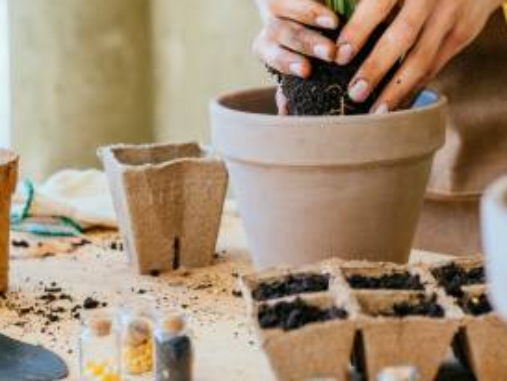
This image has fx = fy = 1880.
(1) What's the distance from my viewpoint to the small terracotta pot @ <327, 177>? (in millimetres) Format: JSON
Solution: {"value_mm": 1126}
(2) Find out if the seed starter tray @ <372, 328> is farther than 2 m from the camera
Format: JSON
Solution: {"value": false}
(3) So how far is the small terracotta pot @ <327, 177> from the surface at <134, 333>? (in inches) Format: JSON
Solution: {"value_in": 5.9}
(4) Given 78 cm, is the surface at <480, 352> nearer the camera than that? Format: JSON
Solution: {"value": false}
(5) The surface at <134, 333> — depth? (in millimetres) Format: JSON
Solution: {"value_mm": 1065}
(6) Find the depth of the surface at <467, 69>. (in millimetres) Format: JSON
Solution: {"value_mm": 1474}
